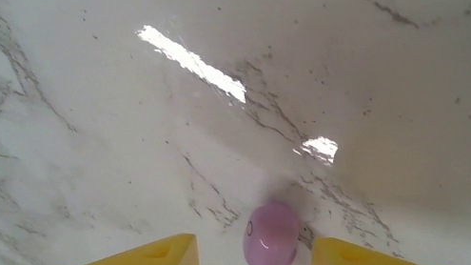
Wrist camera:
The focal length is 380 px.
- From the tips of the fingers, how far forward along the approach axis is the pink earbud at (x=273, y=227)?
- 0.010 m.
